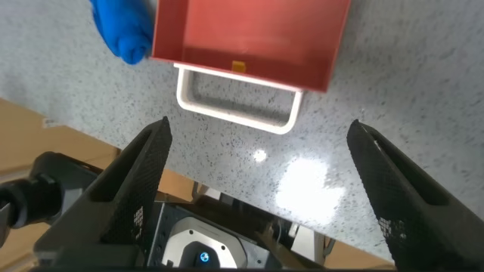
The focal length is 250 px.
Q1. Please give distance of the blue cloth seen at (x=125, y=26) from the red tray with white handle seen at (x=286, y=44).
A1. Approx. 191 millimetres.

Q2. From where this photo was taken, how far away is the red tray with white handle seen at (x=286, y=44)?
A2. Approx. 283 millimetres.

